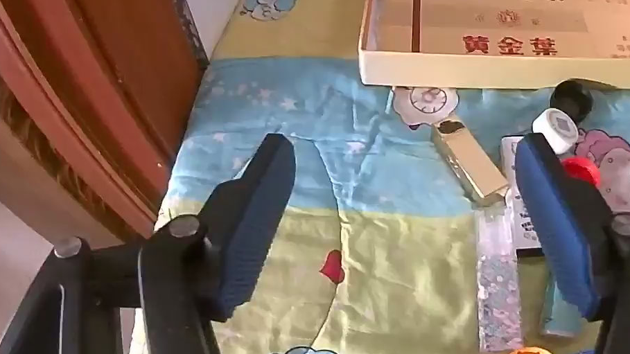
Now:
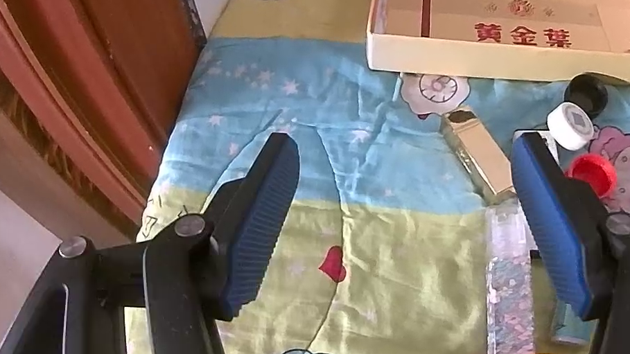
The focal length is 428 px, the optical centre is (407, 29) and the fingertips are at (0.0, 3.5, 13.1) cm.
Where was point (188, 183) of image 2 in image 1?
[196, 197]
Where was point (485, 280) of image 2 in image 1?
[475, 278]
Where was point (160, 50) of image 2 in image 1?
[166, 72]
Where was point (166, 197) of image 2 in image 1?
[176, 210]
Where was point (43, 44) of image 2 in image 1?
[54, 70]
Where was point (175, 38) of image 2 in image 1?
[180, 60]
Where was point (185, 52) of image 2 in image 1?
[189, 74]
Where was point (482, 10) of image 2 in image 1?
[470, 23]
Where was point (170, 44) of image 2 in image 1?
[175, 66]
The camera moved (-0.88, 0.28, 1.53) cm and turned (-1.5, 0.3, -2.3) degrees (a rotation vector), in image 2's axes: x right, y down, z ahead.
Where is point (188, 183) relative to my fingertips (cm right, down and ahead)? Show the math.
Same point in image 1: (196, 197)
Lens distortion: too large to triangulate
Estimated depth ≈ 20.9 cm
Right of the camera ≈ -12.5 cm
Down from the camera ≈ 8.8 cm
Offset = (right, down, depth) − fingertips = (-12.5, 8.8, 20.9) − (0.0, 3.5, 13.1) = (-12.5, 5.3, 7.8) cm
If I closed now, would that point be between the fingertips? no
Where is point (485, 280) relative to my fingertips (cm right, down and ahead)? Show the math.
Same point in image 1: (475, 278)
Lens distortion: too large to triangulate
Estimated depth ≈ 18.4 cm
Right of the camera ≈ 3.9 cm
Down from the camera ≈ 12.5 cm
Offset = (right, down, depth) − fingertips = (3.9, 12.5, 18.4) − (0.0, 3.5, 13.1) = (3.9, 9.0, 5.3) cm
If I closed now, would that point be between the fingertips? no
